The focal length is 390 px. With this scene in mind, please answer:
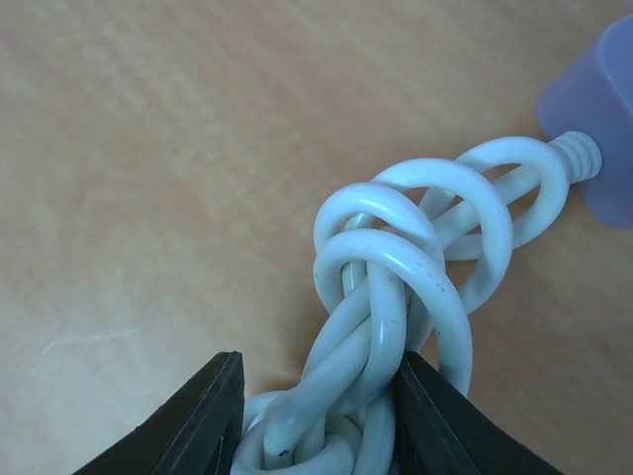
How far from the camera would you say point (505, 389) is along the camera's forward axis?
110 millimetres

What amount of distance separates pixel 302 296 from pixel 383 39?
89 mm

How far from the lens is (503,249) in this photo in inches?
3.51

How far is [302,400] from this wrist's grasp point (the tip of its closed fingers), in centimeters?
1.8

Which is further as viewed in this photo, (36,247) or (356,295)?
(36,247)

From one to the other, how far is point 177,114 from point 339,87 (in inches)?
2.19

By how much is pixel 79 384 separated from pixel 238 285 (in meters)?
0.060

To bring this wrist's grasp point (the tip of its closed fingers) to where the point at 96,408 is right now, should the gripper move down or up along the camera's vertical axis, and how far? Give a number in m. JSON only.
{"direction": "down", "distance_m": 0.021}

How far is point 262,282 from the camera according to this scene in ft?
0.398

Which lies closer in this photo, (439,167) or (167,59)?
(439,167)

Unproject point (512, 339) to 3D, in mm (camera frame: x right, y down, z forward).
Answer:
(58, 30, 112)

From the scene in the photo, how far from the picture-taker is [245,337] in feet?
0.392

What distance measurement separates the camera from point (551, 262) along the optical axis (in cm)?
11.4

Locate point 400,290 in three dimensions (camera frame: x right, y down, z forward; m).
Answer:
(0.018, 0.012, 0.081)

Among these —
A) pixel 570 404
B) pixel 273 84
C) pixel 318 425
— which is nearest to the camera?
pixel 318 425

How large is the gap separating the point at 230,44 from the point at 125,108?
0.142ft

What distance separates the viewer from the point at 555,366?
0.360 feet

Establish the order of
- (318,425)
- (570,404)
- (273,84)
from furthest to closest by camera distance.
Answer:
1. (273,84)
2. (570,404)
3. (318,425)

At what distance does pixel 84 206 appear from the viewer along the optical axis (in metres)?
0.131

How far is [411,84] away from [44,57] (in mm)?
133

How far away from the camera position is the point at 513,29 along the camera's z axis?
0.410 ft

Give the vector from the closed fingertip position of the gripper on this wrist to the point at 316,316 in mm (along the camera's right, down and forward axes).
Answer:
(0, -9, 23)

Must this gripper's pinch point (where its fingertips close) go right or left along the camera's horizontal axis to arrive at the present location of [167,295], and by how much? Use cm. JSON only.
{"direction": "left", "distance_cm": 4.7}

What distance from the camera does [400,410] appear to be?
8.3cm

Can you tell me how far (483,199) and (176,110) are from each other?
0.337ft

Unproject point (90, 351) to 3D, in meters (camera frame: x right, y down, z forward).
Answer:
(-0.072, 0.038, 0.124)

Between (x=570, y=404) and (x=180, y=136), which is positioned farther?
(x=180, y=136)
